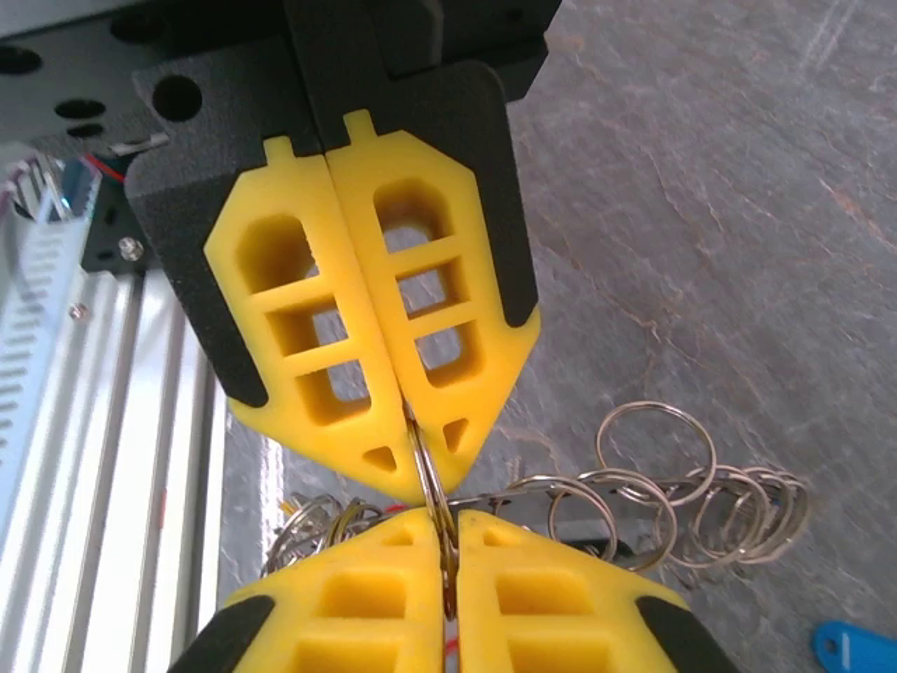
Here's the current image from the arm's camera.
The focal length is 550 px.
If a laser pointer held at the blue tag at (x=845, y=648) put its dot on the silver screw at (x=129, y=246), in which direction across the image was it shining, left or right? left
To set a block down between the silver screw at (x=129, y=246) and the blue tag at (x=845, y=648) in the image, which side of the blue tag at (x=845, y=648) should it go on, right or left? left
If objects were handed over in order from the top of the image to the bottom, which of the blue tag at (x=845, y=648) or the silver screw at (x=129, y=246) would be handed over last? the blue tag
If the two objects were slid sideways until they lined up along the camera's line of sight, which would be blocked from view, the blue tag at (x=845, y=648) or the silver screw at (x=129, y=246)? the silver screw
